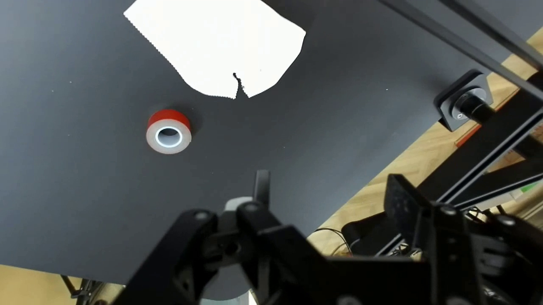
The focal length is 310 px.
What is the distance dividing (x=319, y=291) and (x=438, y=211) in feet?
0.251

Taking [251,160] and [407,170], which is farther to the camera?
[407,170]

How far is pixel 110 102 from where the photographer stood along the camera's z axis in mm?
359

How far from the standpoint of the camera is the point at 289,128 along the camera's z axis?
0.444 metres

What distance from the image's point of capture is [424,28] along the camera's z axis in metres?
0.391

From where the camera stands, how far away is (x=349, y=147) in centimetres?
49.5

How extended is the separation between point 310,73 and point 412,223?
0.292 metres

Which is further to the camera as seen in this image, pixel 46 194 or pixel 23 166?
pixel 46 194

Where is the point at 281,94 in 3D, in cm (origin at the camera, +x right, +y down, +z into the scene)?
(1.0, -7.8, 40.7)

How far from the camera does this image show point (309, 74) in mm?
399

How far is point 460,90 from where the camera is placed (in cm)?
46.5

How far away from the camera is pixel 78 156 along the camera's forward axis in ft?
1.283

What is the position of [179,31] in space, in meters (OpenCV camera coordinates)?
(-0.100, -0.131, 0.332)

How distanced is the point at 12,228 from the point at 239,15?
0.424 m

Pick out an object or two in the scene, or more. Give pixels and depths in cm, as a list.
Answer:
- cloth (228, 46): 35.4 cm

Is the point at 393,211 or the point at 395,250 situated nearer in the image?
the point at 393,211

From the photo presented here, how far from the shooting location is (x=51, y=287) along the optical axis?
3.806ft

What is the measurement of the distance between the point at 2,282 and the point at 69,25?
122.7 cm
